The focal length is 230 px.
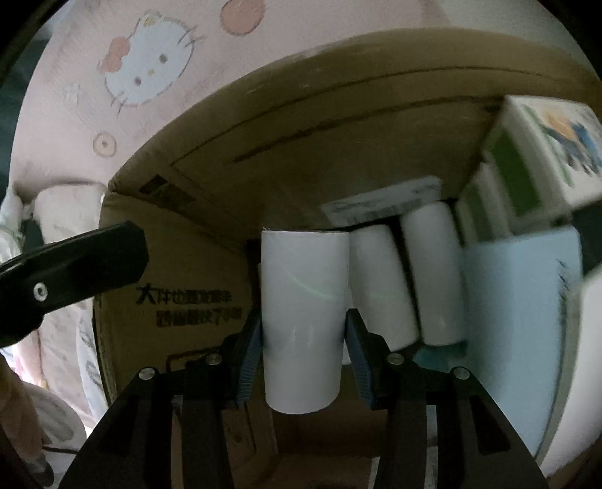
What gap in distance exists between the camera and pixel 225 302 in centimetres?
16.5

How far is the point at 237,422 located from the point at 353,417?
0.122m

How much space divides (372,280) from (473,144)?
12.7 cm

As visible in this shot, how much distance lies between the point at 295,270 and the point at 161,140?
3.29 inches

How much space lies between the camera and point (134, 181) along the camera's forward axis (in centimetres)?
9.7

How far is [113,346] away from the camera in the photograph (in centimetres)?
8.0

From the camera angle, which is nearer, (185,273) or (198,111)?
(198,111)

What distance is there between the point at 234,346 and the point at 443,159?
0.136 m

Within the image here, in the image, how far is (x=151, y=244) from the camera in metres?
0.117

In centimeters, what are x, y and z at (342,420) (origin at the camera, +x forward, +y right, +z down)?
(19.2, 4.2, 17.6)

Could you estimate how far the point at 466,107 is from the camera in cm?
6.6

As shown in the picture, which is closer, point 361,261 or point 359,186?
point 359,186

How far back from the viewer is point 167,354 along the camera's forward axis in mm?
109

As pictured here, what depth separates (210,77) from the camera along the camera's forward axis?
0.260 m

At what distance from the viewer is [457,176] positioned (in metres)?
0.115

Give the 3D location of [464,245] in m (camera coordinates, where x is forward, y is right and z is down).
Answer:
(0.138, 0.118, -0.005)

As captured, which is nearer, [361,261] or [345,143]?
[345,143]
